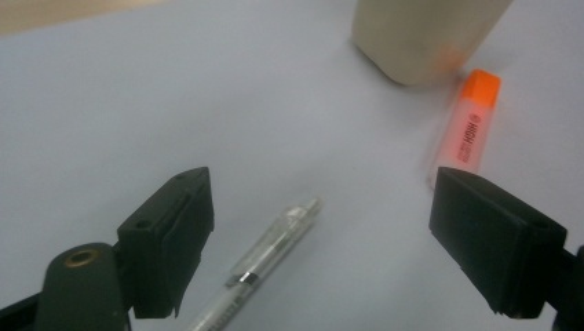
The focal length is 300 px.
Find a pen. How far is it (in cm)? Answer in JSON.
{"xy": [291, 225], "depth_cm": 16.4}
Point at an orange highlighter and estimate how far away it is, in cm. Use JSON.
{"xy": [459, 155], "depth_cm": 18.3}
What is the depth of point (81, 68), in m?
0.21
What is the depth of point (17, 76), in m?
0.20
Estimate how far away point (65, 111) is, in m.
0.19
